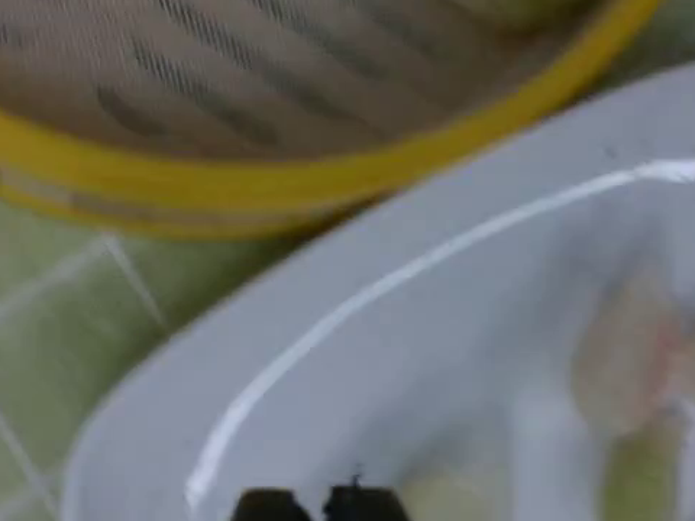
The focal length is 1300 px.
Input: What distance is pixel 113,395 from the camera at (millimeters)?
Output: Approximately 300 millimeters.
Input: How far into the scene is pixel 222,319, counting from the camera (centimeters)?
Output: About 31.2 centimeters.
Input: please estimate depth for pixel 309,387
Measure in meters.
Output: Somewhere near 0.330 meters.
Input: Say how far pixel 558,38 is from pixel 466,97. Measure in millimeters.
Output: Around 26 millimeters.
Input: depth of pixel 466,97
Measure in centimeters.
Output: 32.0 centimeters or so.
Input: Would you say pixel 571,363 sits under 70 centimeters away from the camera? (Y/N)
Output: Y
